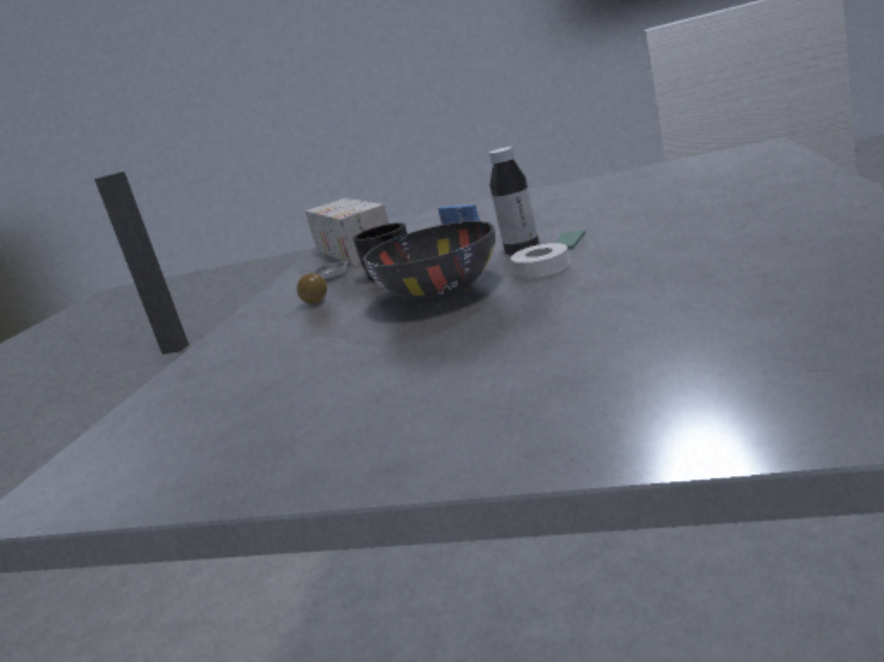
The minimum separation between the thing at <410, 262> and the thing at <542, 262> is 24 mm.
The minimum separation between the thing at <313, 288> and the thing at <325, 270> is 72 mm.
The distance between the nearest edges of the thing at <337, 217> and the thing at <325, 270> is 16 mm.
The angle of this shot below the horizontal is 20°.
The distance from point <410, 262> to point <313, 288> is 196 mm.
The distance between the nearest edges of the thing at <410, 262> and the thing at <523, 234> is 48 mm.
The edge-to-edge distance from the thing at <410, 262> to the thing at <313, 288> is 92 mm.
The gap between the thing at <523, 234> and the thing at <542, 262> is 45 mm.
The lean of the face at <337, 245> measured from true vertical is 1°.
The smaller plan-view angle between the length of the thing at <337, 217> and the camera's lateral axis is 63°.
